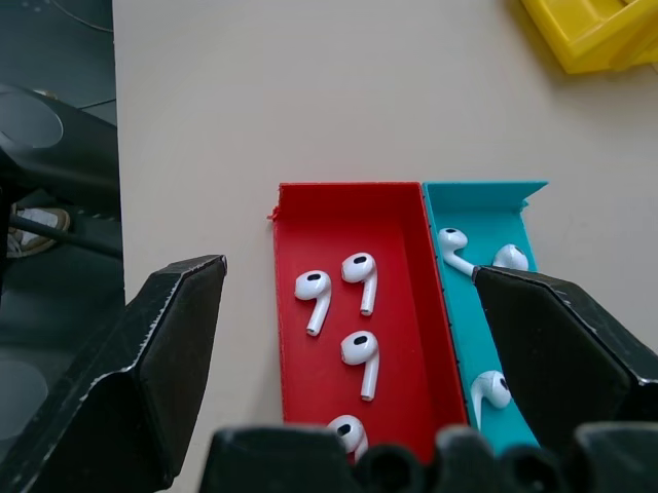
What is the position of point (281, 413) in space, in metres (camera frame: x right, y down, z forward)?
(-0.019, 0.077, 0.186)

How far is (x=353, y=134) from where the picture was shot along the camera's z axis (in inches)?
9.97

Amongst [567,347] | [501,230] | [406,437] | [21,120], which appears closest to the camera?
[567,347]

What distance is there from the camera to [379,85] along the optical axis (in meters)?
0.272

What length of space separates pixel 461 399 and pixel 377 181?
12.8 cm

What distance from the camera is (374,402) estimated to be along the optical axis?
18.9cm

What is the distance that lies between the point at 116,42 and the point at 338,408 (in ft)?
0.853

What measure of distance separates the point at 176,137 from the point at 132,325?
0.653 ft

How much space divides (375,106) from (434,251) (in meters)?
0.118

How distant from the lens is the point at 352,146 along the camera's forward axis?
0.249 m

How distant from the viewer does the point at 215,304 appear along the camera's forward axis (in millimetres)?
95

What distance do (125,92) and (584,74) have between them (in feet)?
1.058

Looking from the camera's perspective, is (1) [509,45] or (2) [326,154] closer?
(2) [326,154]

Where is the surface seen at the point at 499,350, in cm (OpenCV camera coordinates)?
(4.1, 2.4, 9.4)

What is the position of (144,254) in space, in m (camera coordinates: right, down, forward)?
(-0.092, 0.004, 0.208)

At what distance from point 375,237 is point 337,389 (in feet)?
0.267

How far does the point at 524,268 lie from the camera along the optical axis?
0.725 ft

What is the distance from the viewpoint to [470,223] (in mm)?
233

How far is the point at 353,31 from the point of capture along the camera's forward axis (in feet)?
0.948

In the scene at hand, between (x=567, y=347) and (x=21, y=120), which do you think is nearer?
(x=567, y=347)

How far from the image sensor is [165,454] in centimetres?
6.5

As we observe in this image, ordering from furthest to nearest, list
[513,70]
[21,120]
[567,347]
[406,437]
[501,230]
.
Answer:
[21,120]
[513,70]
[501,230]
[406,437]
[567,347]
